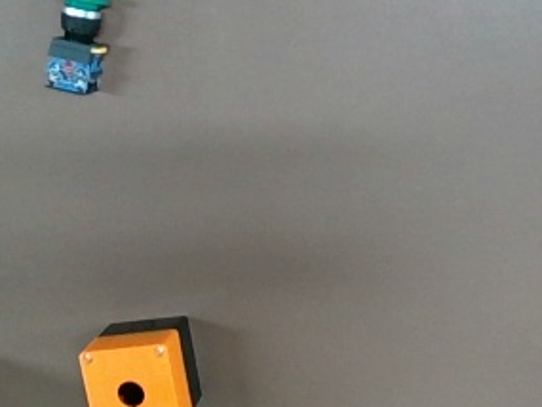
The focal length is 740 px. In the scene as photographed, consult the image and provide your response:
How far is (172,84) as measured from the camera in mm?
612

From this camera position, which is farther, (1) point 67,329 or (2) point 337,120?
(1) point 67,329

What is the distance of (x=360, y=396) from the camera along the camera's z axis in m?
0.64

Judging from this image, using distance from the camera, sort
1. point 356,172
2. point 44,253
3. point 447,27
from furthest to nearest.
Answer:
point 44,253
point 356,172
point 447,27

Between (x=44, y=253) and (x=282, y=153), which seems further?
(x=44, y=253)

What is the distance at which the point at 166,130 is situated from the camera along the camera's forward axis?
621 millimetres

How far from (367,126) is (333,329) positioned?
0.583ft

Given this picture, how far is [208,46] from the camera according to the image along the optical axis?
23.63 inches

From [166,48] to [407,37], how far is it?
19.5 centimetres

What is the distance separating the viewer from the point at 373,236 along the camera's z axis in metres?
0.61

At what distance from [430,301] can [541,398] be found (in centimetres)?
13.1

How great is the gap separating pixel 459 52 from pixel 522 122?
0.250 ft

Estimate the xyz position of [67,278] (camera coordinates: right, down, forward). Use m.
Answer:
(-0.172, 0.064, 0.663)

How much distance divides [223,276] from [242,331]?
52mm

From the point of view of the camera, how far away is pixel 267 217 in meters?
0.62

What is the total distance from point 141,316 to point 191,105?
18.9cm

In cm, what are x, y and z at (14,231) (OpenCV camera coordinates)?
(-21.6, 2.3, 66.1)

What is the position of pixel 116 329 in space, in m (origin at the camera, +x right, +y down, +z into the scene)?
(-0.130, 0.108, 0.657)

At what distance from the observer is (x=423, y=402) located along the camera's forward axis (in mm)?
636

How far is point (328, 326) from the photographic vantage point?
2.082 feet

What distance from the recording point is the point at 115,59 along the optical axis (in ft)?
2.02

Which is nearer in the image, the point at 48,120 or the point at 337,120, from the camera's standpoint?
the point at 337,120

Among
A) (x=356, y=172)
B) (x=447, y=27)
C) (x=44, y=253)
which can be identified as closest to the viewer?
(x=447, y=27)
